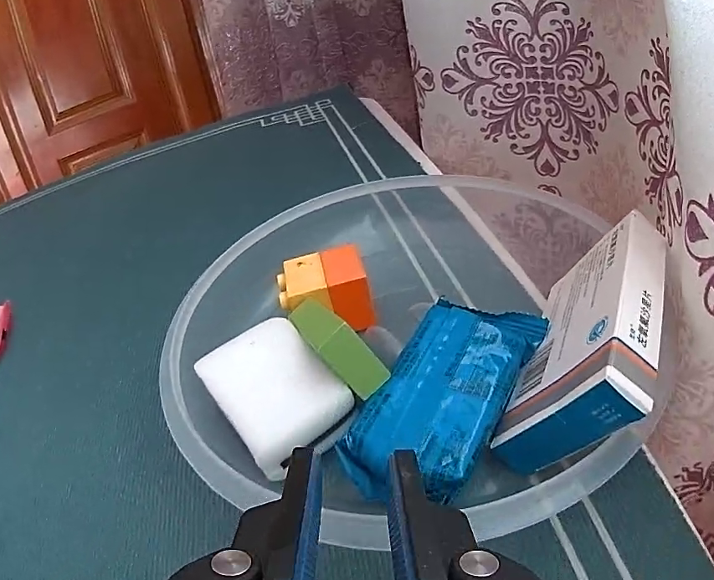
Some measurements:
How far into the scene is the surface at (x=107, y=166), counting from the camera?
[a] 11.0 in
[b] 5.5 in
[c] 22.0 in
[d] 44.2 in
[c]
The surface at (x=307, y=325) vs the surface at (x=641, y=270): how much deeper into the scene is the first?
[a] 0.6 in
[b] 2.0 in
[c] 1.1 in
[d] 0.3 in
[b]
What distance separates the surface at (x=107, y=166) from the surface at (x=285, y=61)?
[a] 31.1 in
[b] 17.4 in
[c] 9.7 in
[c]
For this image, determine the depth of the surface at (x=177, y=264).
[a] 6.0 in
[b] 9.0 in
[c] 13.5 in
[c]
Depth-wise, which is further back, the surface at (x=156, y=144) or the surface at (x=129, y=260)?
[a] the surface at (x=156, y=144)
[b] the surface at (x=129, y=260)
[a]
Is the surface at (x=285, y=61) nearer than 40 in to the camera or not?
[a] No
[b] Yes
[b]
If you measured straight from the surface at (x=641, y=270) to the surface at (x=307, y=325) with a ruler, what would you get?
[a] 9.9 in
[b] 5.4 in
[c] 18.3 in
[b]
